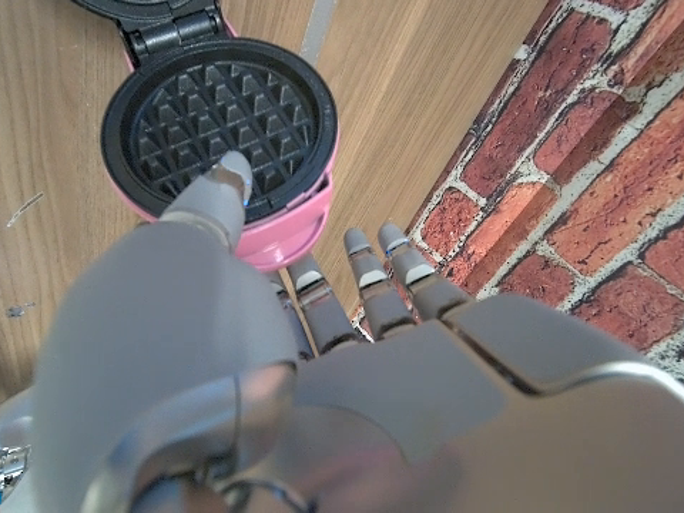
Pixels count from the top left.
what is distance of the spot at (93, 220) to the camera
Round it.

About 25 centimeters from the camera.

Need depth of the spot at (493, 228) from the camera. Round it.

Approximately 45 centimeters.

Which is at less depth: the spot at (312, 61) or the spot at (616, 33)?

The spot at (312, 61) is nearer.

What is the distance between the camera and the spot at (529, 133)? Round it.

Its depth is about 41 centimeters.

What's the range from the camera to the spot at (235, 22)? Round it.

That's 23 centimeters.

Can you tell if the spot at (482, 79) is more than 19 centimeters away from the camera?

Yep

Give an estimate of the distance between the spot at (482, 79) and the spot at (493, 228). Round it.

They're about 17 centimeters apart.

